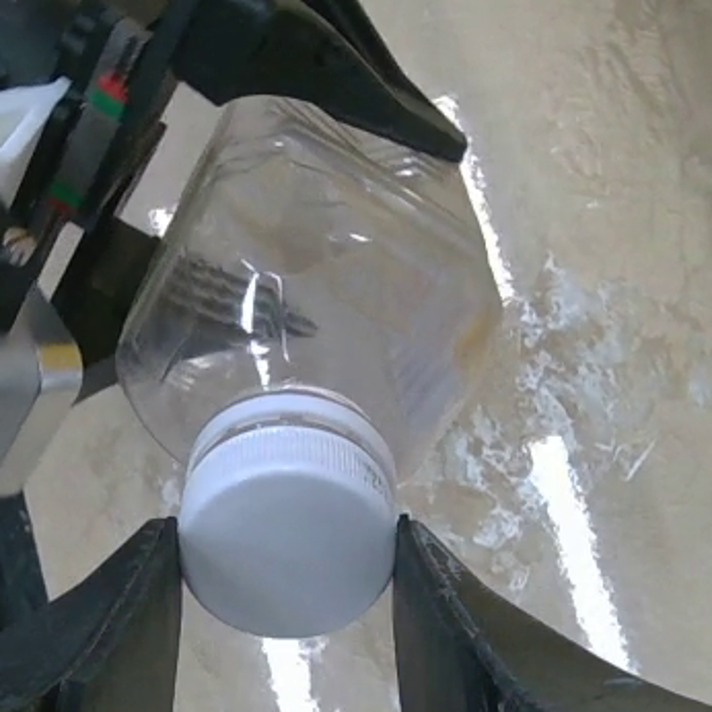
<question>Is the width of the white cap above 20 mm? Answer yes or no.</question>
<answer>yes</answer>
